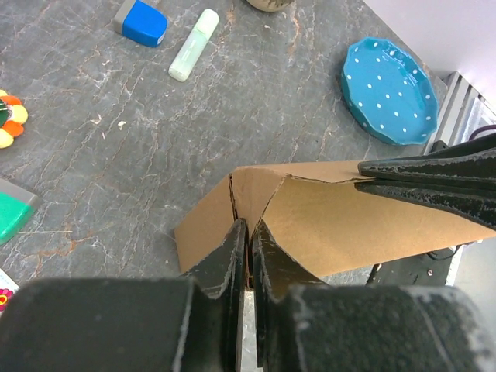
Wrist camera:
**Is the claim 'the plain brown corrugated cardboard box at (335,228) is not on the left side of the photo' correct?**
Yes.

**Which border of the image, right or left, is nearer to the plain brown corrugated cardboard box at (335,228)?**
Right.

